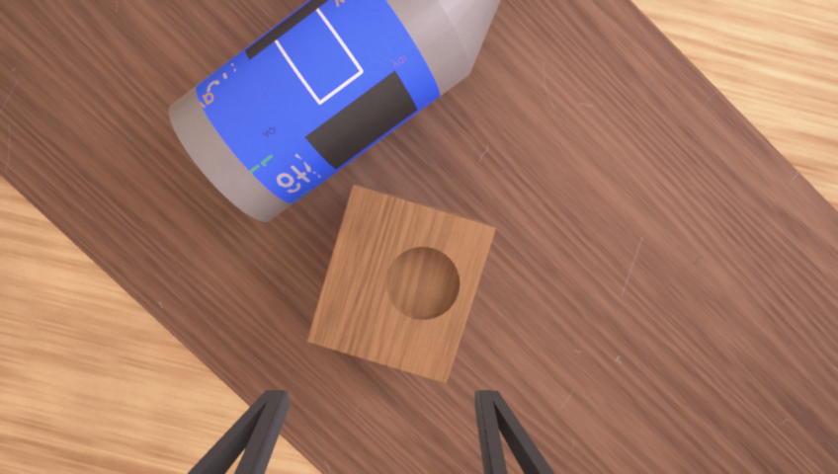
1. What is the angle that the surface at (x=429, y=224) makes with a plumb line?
Roughly 90°
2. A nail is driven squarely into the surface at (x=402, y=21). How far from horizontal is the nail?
Roughly 81°
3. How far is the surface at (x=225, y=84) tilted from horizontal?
Roughly 33°
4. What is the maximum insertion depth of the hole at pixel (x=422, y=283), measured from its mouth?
Roughly 7 millimetres
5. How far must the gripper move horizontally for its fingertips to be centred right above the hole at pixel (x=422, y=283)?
Roughly 12 millimetres
